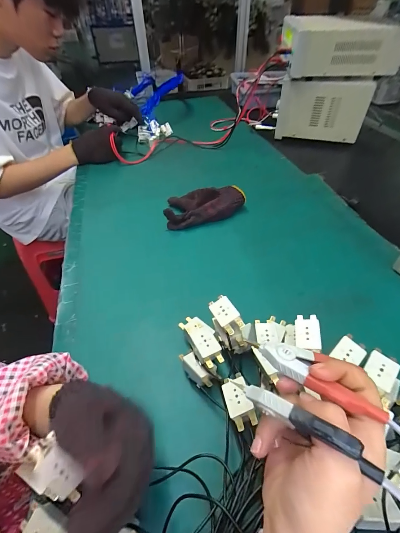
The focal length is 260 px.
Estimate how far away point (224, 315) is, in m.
0.32
